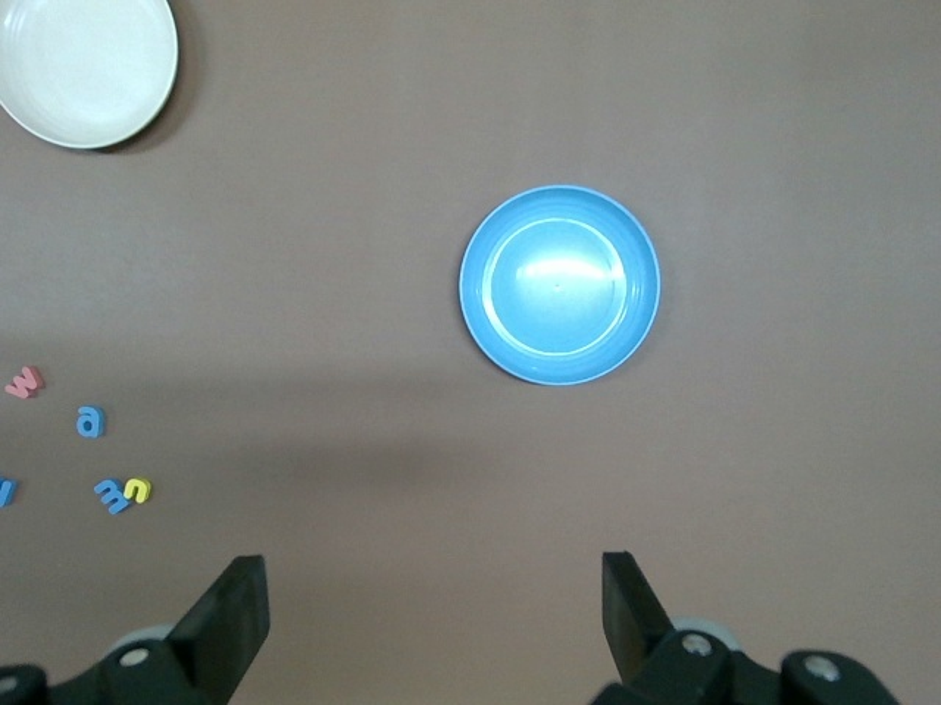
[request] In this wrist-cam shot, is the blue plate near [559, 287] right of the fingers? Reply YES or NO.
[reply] YES
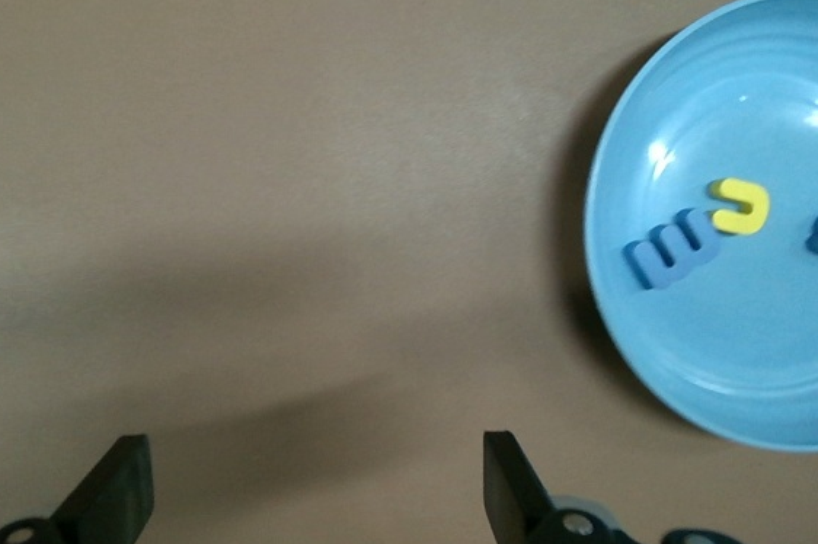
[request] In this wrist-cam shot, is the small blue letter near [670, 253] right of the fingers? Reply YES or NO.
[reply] YES
